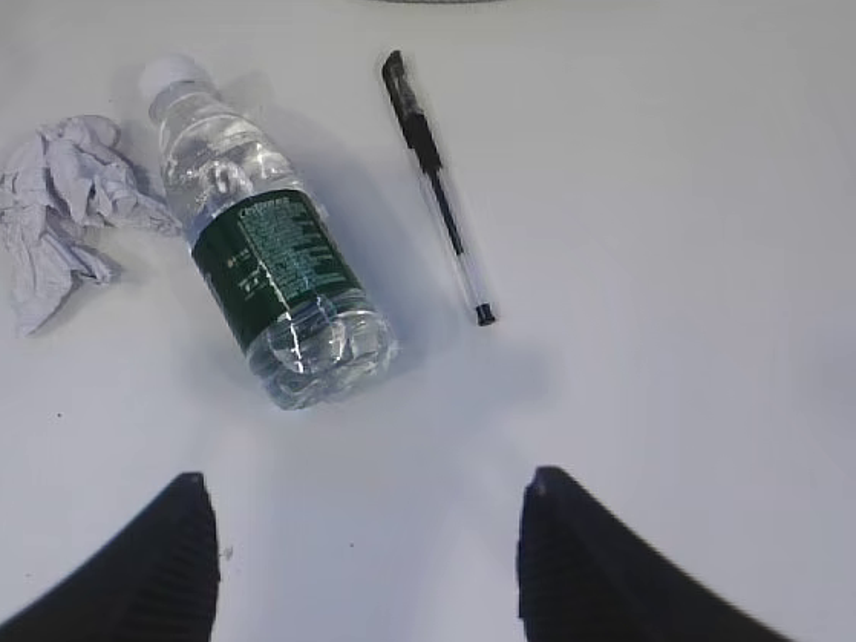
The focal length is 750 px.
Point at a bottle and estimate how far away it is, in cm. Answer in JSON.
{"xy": [267, 242], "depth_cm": 31.4}
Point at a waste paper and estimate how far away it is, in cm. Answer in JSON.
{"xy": [62, 218], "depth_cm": 36.7}
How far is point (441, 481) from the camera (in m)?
0.341
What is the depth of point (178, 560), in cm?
9.7
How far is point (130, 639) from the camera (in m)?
0.080
